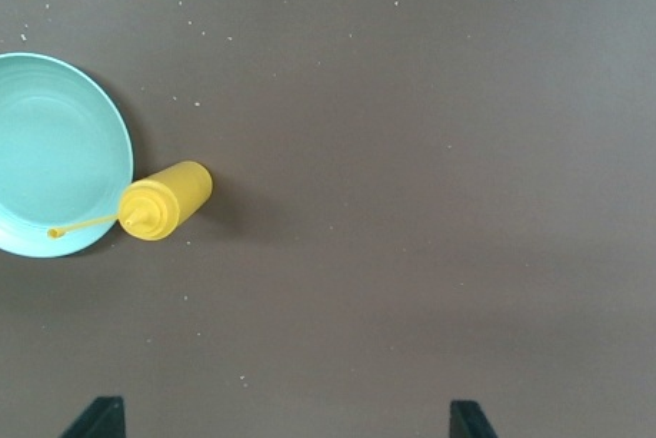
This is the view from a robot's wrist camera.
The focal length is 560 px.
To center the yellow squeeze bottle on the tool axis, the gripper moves 120mm left and 34mm up.
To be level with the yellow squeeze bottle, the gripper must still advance 267mm.
